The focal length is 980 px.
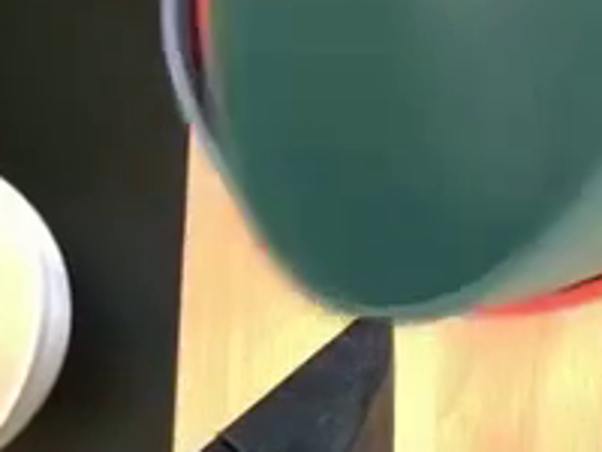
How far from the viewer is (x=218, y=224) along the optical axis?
0.299 metres

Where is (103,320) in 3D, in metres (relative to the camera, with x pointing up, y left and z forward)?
(-0.043, 0.087, 0.463)

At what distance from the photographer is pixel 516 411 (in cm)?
26.5

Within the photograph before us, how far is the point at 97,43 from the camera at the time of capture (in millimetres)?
491

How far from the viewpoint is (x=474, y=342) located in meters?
0.272

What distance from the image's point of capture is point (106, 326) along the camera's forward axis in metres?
0.462

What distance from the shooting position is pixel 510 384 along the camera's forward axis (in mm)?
267

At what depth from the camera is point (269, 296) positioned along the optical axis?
0.952 ft

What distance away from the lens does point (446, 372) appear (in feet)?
0.893

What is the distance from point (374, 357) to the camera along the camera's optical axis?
0.095 meters
